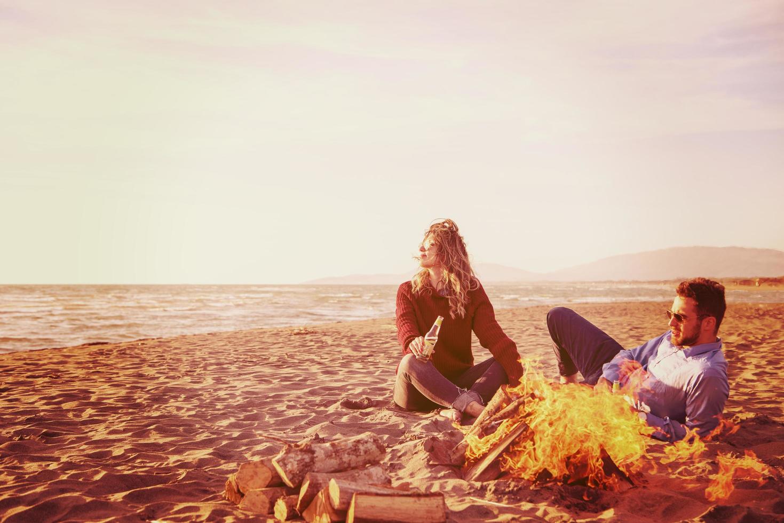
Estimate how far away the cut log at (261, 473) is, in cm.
335.9
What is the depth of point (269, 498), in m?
3.275
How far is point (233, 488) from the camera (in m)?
3.449
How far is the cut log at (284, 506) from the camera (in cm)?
314.3
